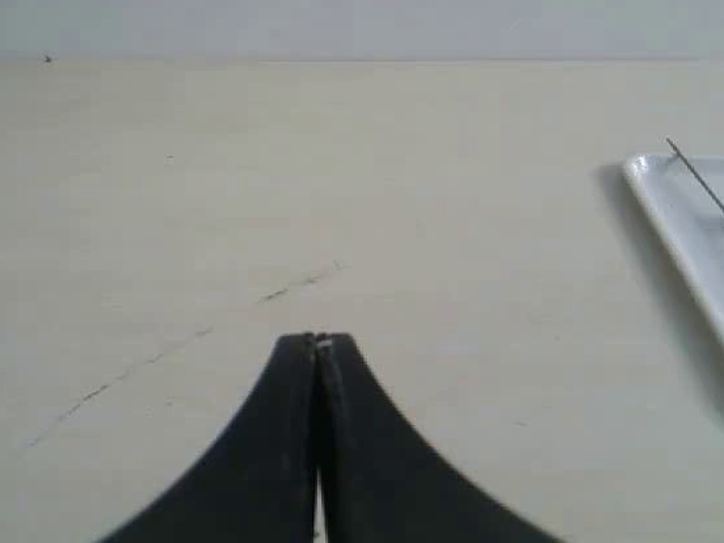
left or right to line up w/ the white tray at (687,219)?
right

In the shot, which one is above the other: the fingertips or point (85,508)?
the fingertips

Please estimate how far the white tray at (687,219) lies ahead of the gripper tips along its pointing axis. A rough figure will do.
approximately 31cm

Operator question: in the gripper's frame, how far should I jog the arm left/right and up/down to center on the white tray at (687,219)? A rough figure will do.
right by 26cm; down by 9cm

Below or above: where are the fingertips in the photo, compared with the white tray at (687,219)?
below

